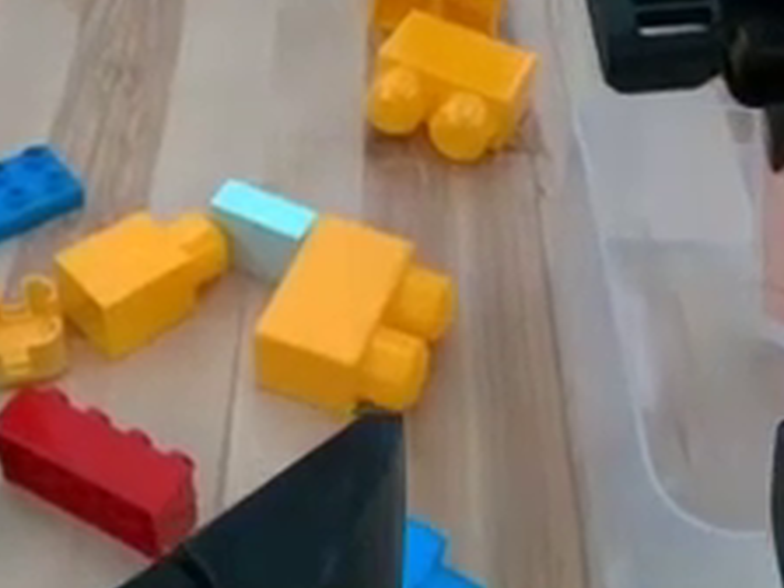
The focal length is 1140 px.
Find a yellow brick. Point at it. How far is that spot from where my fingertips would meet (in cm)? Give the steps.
Where the fingertips would meet: at (596, 463), depth ≈ 10.9 cm
Yellow brick: at (358, 313), depth ≈ 40.5 cm
Forward = object depth − fingertip depth = 40.5 − 10.9 = 29.6 cm
Right of the fingertips ≈ -5.6 cm
Down from the fingertips ≈ -0.3 cm
Distance = √(forward² + right² + down²) = √(29.6² + (-5.6)² + (-0.3)²) = 30.1 cm
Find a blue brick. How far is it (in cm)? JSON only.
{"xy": [15, 194], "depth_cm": 44.9}
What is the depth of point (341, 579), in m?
0.08
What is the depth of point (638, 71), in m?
0.33
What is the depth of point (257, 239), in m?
0.43
